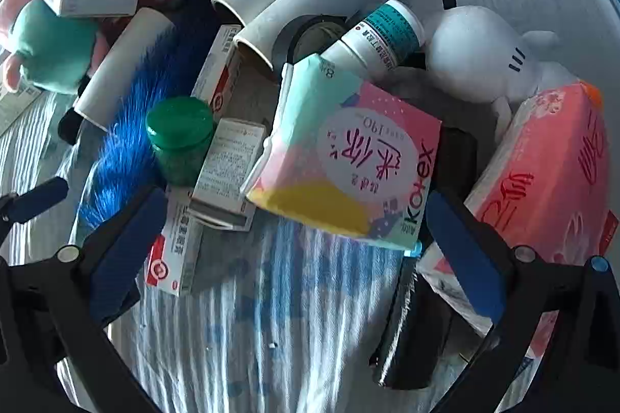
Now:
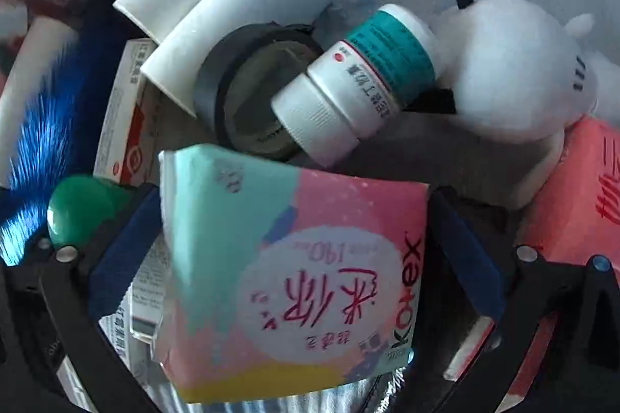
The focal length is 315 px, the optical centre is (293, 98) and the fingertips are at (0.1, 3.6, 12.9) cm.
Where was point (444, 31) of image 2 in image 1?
[427, 21]
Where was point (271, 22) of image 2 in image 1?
[321, 14]
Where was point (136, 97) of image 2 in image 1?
[226, 60]
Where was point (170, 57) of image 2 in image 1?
[258, 30]
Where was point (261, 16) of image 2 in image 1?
[314, 10]
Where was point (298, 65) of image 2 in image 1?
[335, 38]
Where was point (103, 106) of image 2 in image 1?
[199, 66]
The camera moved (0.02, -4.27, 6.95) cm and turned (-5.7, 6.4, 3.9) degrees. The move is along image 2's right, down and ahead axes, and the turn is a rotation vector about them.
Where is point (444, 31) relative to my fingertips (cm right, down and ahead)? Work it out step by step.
Same point in image 1: (427, 21)
Lens distortion: large, but it mostly cancels out here
With the camera's turn undone = (427, 21) rotated by (5.7, -6.4, -3.9) degrees = (384, -17)
Parallax in x = 384 - 444 = -60 px
Pixels from centre = 384 - 293 = 91 px
Depth = (focal length * move right - pixels from centre * move ahead) / parallax = (315 * 0.02 - 91 * 6.95) / (-60) = (6.3 - 632.45) / (-60) = -626.15 / (-60) = 10.4 cm
Right of the camera: about 5.5 cm
Down from the camera: about -2.4 cm
Offset = (right, down, depth) - fingertips = (5.5, -2.4, 10.4) - (0.1, 3.6, 12.9) = (5.4, -6.0, -2.5) cm
Between the fingers? no
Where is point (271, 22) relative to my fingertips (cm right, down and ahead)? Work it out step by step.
Same point in image 1: (321, 14)
Lens distortion: small
With the camera's turn undone = (321, 14) rotated by (5.7, -6.4, -3.9) degrees = (279, -21)
Parallax in y = -21 - 22 = -43 px
Pixels from centre = -21 - 98 = -119 px
Depth = (focal length * move down - pixels from centre * move ahead) / parallax = (315 * (-4.27) - (-119) * 6.95) / (-43) = (-1345.05 - (-827.05)) / (-43) = -518 / (-43) = 12.0 cm
Right of the camera = (x - centre x) * depth / focal length = (271 - 293) * 12.0 / 315 = -0.8 cm
Down from the camera = (y - centre y) * depth / focal length = (22 - 98) * 12.0 / 315 = -2.9 cm
Offset = (right, down, depth) - fingertips = (-0.8, -2.9, 12.0) - (0.1, 3.6, 12.9) = (-0.9, -6.5, -0.9) cm
Between the fingers? no
